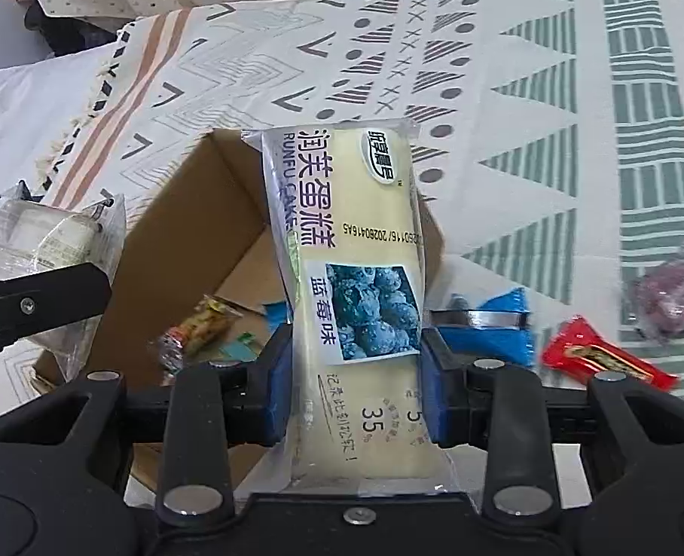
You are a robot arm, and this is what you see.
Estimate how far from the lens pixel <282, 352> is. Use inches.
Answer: Approx. 4.8 in.
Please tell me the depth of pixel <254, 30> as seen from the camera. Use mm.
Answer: Approx. 636 mm.
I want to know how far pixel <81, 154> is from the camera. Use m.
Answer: Approx. 0.643 m.
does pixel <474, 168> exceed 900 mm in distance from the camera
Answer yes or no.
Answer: No.
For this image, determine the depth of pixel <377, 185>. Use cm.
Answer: Approx. 14.4 cm.
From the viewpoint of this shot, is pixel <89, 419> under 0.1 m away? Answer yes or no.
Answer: Yes.
